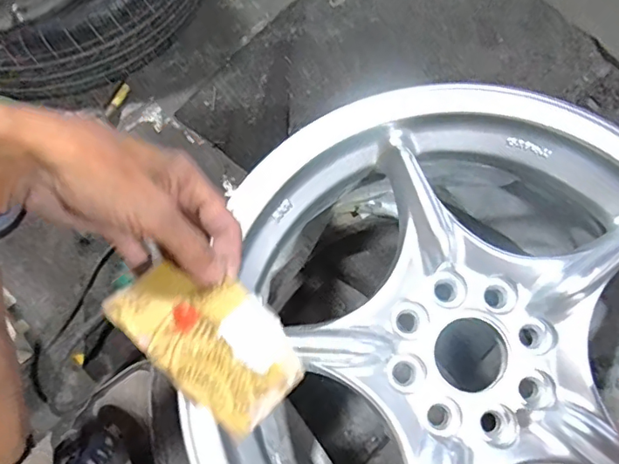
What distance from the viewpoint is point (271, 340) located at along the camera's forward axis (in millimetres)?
309

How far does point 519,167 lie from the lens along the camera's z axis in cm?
45.1

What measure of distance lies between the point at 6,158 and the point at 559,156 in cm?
39.3

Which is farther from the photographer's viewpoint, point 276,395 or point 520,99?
point 520,99

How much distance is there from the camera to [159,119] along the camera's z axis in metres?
0.81

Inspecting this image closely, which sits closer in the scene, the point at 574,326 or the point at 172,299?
the point at 172,299

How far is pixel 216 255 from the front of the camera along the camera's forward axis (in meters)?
0.33

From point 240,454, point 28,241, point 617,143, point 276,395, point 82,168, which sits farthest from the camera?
point 28,241

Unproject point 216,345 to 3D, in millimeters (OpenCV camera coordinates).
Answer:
(-54, 66, 308)

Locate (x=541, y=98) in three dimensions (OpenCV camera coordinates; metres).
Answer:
(0.179, -0.104, 0.409)

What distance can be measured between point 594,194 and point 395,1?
1.917ft

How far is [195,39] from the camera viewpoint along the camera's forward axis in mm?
868

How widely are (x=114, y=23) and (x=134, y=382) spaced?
474 millimetres

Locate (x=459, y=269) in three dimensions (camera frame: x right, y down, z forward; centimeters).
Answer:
(11.5, 2.8, 40.3)

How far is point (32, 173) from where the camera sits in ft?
0.87

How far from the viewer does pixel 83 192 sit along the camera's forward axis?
0.880ft

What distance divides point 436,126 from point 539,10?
1.927ft

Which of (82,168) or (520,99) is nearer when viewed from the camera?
(82,168)

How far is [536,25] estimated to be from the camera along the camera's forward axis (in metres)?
0.86

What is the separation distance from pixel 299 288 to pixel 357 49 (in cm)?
42.0

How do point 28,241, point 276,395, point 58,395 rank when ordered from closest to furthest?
1. point 276,395
2. point 58,395
3. point 28,241

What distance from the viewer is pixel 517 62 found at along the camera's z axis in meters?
0.84

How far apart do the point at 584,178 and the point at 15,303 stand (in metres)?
0.69
